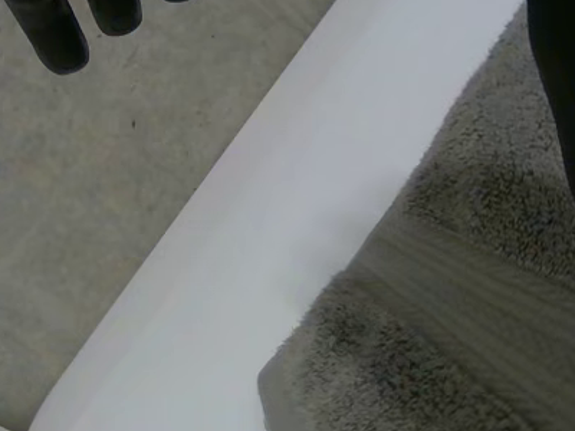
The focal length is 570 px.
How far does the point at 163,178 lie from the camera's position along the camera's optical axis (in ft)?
2.080

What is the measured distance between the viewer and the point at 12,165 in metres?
0.581

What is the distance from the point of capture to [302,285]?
1.020 feet

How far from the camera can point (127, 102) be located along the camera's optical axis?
0.604m

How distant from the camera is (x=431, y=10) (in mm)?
389

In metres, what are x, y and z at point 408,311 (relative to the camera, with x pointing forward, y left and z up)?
(0.231, -0.049, -0.039)

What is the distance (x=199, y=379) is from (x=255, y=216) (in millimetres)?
134

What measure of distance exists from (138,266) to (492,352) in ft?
1.693

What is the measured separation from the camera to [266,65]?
64.4 cm

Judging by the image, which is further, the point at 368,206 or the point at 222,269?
the point at 222,269

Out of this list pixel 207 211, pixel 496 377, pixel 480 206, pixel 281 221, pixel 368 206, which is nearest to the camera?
pixel 496 377

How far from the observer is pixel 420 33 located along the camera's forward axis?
15.01 inches

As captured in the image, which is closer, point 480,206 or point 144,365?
point 480,206

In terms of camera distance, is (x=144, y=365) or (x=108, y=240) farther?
(x=108, y=240)

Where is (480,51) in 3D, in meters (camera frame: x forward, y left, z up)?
(0.300, -0.104, 0.089)

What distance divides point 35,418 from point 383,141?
20.56 inches

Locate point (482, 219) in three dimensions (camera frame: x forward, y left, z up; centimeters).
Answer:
(22.7, -7.8, -0.1)

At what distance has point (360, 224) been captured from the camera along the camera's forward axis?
0.299 m

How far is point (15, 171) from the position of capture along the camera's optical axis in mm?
583

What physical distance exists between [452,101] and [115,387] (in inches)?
13.68

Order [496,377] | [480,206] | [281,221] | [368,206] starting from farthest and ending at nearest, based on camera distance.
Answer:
1. [281,221]
2. [368,206]
3. [480,206]
4. [496,377]

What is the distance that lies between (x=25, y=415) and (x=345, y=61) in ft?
1.709

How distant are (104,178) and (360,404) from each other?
469 millimetres
